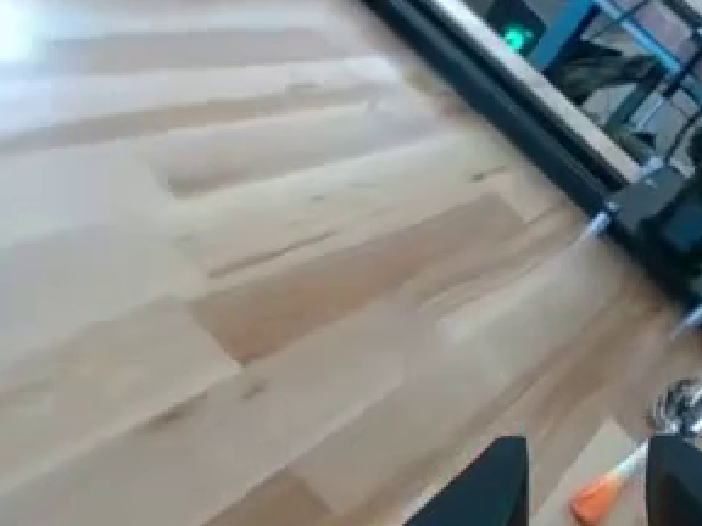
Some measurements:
Prompt: how far away is pixel column 630, row 366 from the camera in this shot
Reply in plain English.
Response: 49.2 centimetres, roughly.

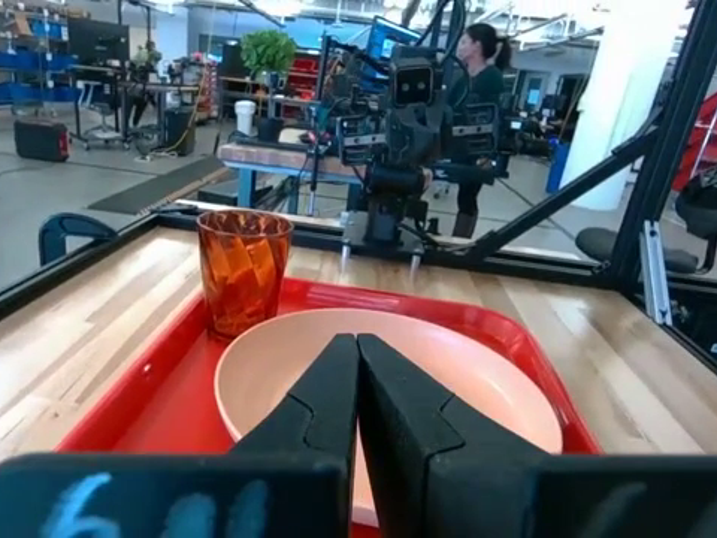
Prompt: how far away is pixel column 362, row 429 from the camera in this shot
Reply in plain English.
Response: 9.3 centimetres, roughly.

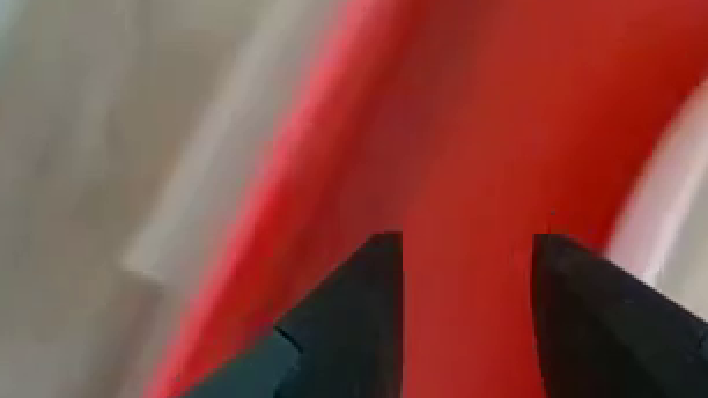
Prompt: how far away is pixel column 116, row 382 from the camera in this shot
Reply in plain English.
Response: 14.2 centimetres, roughly.

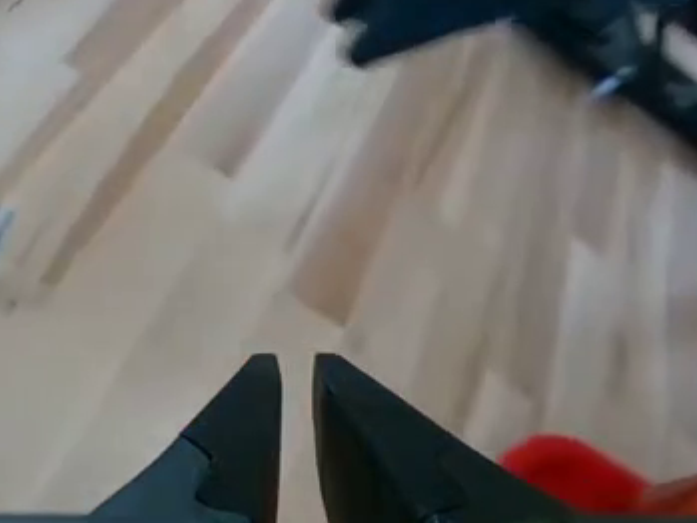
Prompt: how far away is pixel column 106, row 242 from the camera in this shot
Reply in plain English.
Response: 29.9 centimetres, roughly.

